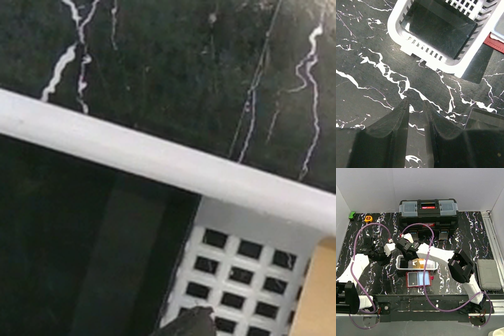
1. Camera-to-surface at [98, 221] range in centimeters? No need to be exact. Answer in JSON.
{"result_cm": 18}
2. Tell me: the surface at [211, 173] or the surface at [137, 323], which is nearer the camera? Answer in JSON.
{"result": "surface at [211, 173]"}
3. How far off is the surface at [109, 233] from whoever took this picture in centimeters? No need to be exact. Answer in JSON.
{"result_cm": 18}
